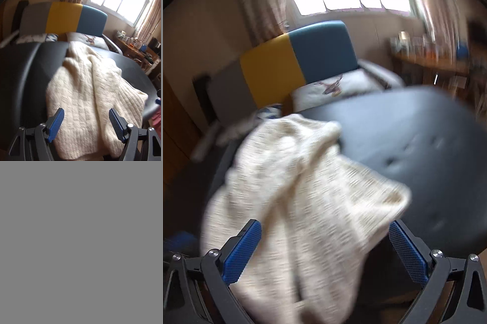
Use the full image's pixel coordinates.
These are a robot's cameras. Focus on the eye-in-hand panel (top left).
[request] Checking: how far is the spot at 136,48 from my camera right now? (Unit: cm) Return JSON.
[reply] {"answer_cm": 123.9}
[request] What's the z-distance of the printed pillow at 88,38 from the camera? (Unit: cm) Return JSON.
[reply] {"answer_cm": 81.5}
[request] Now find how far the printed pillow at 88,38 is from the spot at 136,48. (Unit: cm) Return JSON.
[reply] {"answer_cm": 115.7}
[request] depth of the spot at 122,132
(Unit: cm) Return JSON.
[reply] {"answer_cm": 5.8}
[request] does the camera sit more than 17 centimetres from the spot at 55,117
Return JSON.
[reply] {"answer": false}
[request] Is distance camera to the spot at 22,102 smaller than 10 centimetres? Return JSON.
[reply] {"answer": false}
